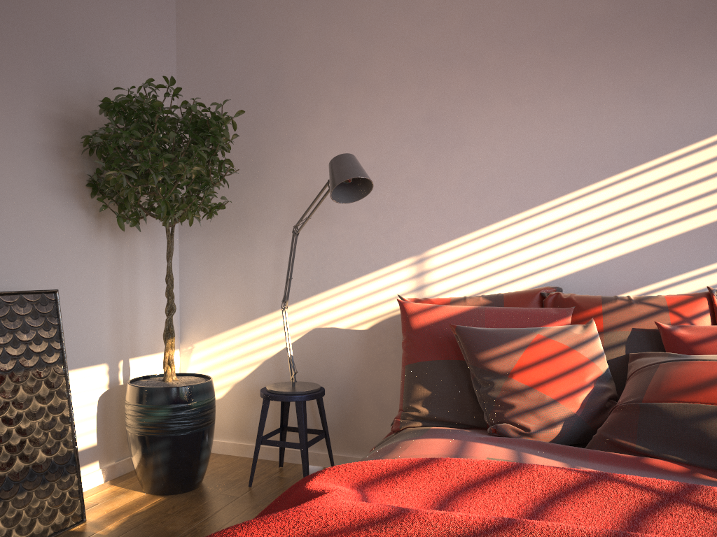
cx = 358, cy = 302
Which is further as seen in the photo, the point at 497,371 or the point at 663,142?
the point at 663,142

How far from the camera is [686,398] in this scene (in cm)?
190

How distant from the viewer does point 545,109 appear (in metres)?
2.96

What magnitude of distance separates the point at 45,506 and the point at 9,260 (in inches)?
41.3

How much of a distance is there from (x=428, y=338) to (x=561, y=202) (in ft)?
3.30

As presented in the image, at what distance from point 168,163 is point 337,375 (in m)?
1.43

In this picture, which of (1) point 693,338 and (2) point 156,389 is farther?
(2) point 156,389

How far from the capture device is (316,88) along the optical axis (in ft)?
11.1

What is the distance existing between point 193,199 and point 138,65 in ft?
3.29

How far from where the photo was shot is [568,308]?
2.63m

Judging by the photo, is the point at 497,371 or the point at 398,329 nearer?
the point at 497,371

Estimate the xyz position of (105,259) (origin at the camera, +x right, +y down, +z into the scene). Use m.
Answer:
(-1.30, -0.22, 3.19)

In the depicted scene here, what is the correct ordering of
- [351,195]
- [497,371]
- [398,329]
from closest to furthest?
[497,371] → [351,195] → [398,329]

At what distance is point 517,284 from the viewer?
120 inches

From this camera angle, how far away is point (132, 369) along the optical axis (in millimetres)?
3392

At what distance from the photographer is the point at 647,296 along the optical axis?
2659 mm

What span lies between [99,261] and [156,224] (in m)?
0.49

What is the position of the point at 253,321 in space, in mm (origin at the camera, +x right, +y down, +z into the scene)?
(-606, 108, 3587)

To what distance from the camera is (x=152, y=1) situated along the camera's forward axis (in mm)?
3474

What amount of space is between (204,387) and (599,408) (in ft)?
5.99

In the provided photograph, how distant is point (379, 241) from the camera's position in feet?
10.8

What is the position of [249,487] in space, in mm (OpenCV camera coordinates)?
(-550, 937, 3133)

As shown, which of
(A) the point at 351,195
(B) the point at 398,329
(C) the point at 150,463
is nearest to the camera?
(A) the point at 351,195
